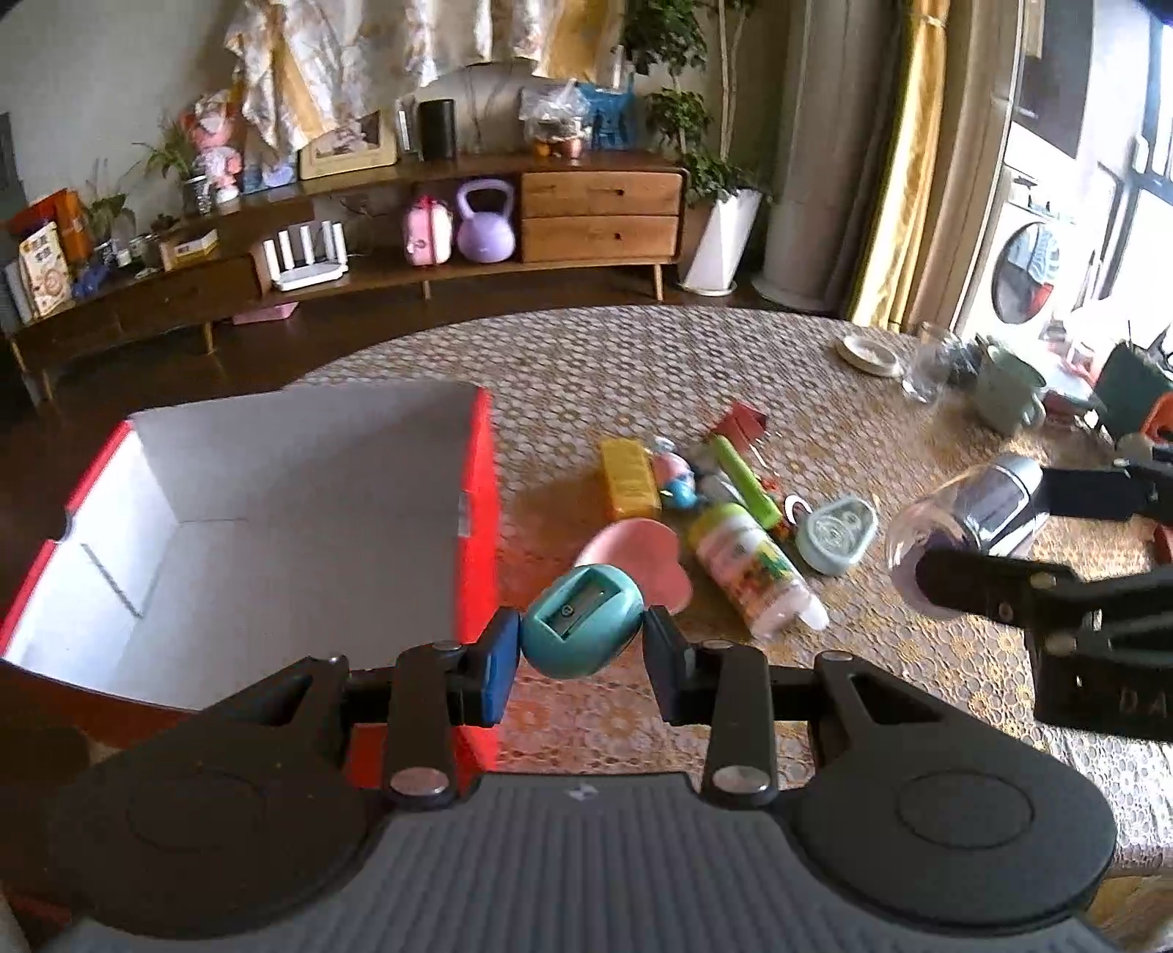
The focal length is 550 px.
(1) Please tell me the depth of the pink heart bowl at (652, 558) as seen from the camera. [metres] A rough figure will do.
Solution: Estimated at 0.35 m.
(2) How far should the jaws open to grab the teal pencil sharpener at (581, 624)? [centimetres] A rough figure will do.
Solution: Around 4 cm across.
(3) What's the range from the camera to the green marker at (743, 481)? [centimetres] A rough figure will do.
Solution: 38 cm.
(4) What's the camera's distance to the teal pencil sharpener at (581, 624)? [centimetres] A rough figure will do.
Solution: 15 cm from the camera.
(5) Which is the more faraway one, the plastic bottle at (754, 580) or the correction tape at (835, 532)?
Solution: The correction tape is farther.
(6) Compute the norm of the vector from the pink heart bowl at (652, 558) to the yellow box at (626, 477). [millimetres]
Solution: They're about 62 mm apart.
